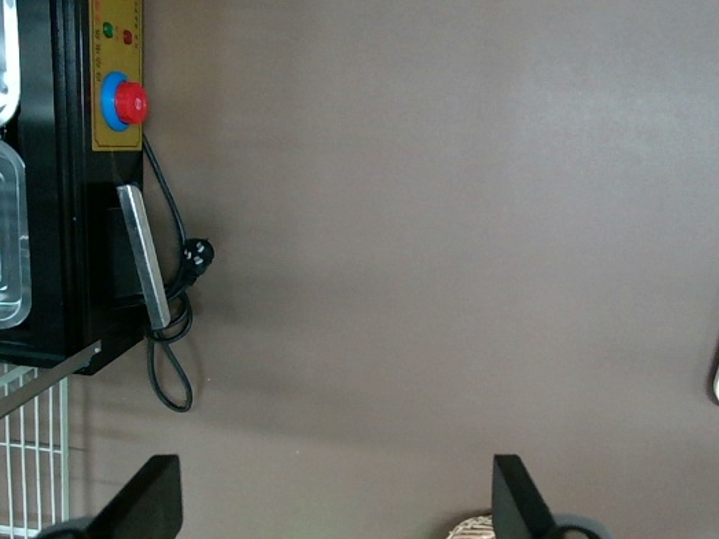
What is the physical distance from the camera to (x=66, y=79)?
18.78 inches

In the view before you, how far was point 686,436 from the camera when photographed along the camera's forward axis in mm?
611

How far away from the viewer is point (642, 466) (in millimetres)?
625

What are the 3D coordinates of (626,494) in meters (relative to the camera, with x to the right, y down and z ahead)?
(0.330, 0.278, 0.635)

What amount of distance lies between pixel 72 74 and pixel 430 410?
1.664 ft

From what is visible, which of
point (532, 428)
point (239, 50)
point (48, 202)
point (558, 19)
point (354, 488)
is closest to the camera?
point (48, 202)

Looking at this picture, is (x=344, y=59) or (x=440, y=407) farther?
(x=440, y=407)

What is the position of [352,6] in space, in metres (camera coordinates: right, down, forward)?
(-0.007, -0.275, 0.557)

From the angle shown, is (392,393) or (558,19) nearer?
(558,19)

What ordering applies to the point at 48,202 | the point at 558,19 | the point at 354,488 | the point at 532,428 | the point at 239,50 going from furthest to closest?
the point at 354,488, the point at 532,428, the point at 239,50, the point at 558,19, the point at 48,202

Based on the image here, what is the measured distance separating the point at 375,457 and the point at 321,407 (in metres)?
0.094

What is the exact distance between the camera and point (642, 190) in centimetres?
55.7

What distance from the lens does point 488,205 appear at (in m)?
0.582

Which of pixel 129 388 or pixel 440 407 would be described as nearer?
pixel 440 407

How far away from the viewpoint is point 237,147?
1.979 feet

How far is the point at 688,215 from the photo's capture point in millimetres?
556

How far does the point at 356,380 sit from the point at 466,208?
0.801 ft

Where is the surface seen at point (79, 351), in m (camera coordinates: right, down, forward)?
(-0.267, 0.078, 0.525)

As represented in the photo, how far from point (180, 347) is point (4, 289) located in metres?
0.205

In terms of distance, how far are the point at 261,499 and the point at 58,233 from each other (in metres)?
0.417

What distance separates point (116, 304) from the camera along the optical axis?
0.561 meters

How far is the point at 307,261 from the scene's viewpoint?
0.624m

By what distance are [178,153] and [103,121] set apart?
0.099 metres
